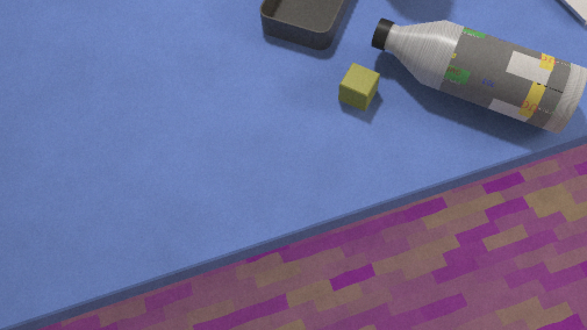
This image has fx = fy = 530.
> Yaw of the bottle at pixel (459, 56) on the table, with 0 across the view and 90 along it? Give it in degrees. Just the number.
26
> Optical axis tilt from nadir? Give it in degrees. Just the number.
25
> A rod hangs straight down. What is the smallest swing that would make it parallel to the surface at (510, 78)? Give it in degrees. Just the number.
54
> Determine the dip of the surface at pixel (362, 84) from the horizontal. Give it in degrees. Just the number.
0
